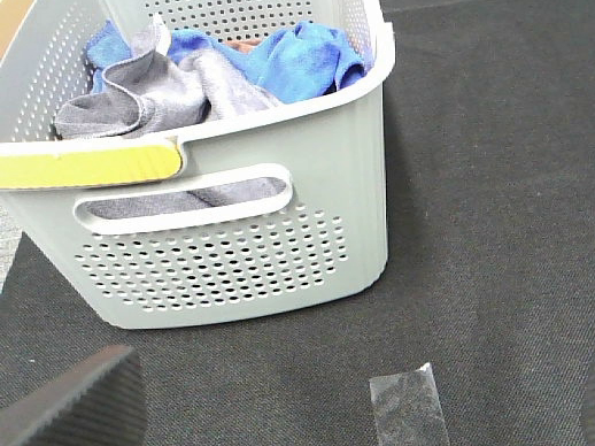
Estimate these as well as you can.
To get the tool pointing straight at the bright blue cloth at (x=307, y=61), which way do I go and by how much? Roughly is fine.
Left: 2 inches, then up: 2 inches.
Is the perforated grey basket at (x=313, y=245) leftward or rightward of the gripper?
Left.
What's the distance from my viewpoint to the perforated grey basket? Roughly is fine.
About 15 inches.
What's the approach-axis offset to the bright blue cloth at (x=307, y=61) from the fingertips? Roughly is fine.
About 17 inches.
